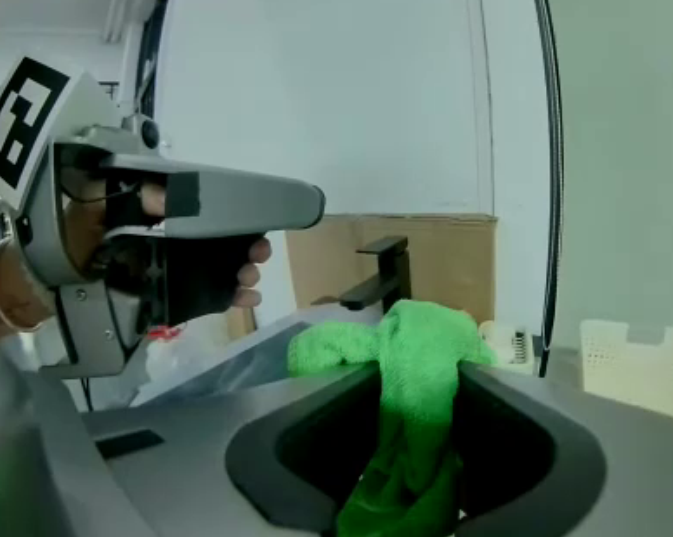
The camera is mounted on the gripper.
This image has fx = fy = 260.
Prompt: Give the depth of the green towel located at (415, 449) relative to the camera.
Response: It's 0.096 m away.

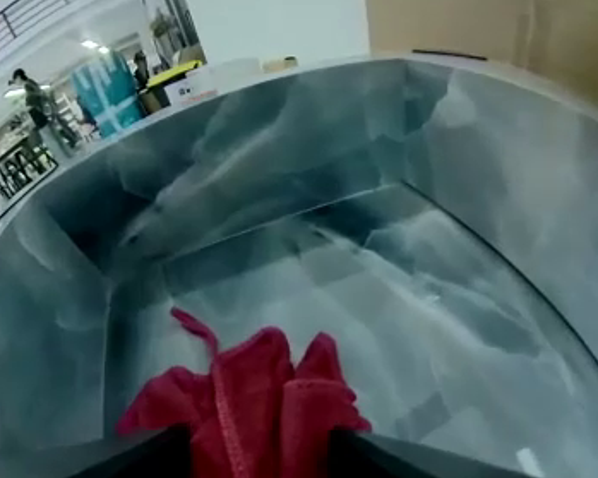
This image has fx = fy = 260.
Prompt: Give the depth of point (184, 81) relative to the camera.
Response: It's 1.652 m away.

